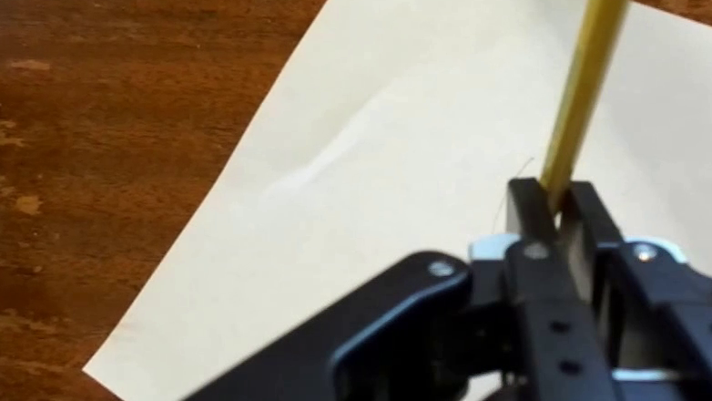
Input: Which one's nearer, the spot at [116, 48] or the spot at [92, 376]?
Output: The closer one is the spot at [92, 376].
Input: Which lies at a shorter distance from the camera: the spot at [569, 146] or the spot at [137, 126]?
Output: The spot at [569, 146] is closer.
Input: Do you think the spot at [46, 133] or the spot at [411, 285] is closer to the camera?
Output: The spot at [411, 285] is the nearer one.
Input: Camera distance of the spot at [683, 264]?
Output: Somewhere near 0.121 m.
Input: How far apart are the spot at [137, 126] and the spot at [411, 285] in real space, point to point?
Output: Around 0.205 m.
